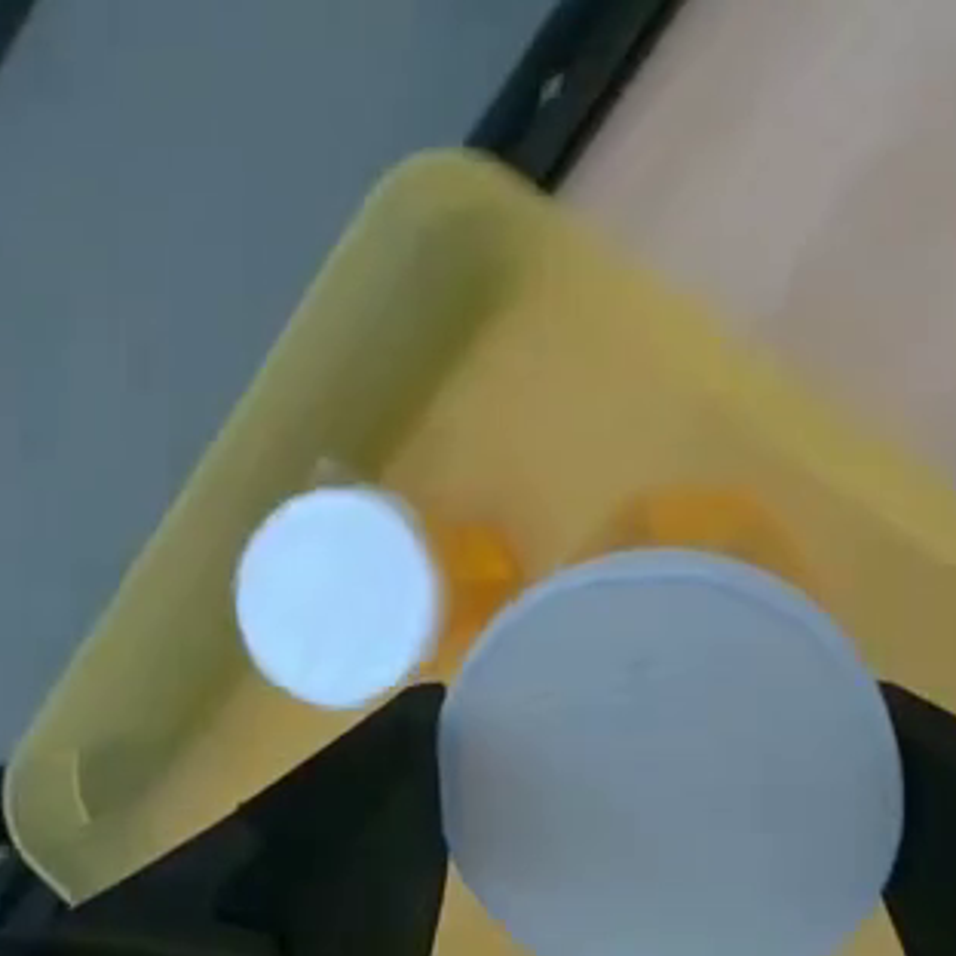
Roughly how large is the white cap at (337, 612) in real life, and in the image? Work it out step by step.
Actual span ≈ 4.4 cm
Endpoints: (337, 488), (337, 706)
Apparent span = 706 − 488 = 218 px
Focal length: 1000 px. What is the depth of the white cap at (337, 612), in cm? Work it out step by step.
Depth = focal length × actual span ÷ apparent span = 1000 × 4.4 ÷ 218 = 20.2 cm
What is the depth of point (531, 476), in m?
0.259
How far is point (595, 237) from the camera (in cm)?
25.2
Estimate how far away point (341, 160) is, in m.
1.015
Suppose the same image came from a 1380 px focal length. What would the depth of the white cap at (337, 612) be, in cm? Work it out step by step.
Depth = focal length × actual span ÷ apparent span = 1380 × 4.4 ÷ 218 = 27.9 cm
